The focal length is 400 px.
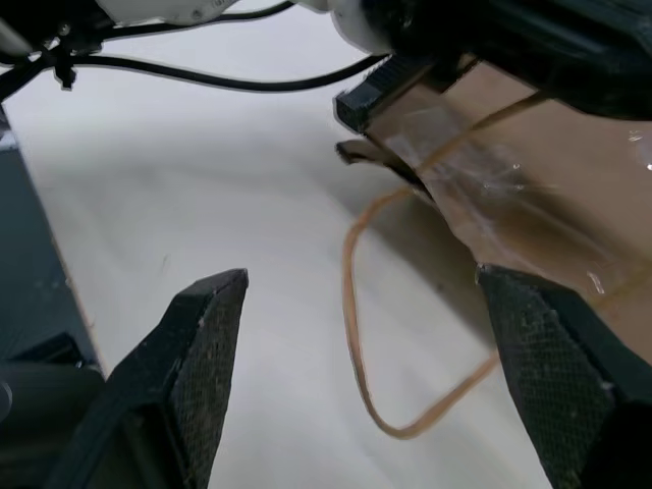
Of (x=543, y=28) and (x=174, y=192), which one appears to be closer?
(x=543, y=28)

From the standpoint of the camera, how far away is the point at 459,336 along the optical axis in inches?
7.34

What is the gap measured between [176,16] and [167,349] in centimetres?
17.5

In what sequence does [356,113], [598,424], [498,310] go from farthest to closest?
[356,113] > [498,310] > [598,424]

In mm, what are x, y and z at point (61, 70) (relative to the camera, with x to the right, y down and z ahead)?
(-127, -85, 195)

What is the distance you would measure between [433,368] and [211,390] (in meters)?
0.125

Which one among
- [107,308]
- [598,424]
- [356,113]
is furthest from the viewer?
[107,308]

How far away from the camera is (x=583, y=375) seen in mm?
62

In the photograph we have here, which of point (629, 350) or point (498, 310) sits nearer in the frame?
point (629, 350)

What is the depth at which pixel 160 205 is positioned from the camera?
233mm

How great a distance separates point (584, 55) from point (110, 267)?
0.213m

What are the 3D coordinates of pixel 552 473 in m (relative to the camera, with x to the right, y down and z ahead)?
(0.041, 0.040, 0.069)

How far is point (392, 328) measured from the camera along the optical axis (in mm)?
187

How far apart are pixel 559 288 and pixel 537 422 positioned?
0.026 metres

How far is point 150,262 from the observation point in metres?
0.209

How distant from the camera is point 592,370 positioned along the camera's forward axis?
0.061 meters

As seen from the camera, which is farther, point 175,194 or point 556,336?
point 175,194

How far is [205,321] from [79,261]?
0.171 m

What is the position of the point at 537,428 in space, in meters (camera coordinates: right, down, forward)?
(0.041, 0.034, 0.074)

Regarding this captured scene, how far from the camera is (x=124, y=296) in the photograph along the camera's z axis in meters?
0.196

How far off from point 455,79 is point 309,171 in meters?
0.119

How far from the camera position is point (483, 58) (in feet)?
0.403

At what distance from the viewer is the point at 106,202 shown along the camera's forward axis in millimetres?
233
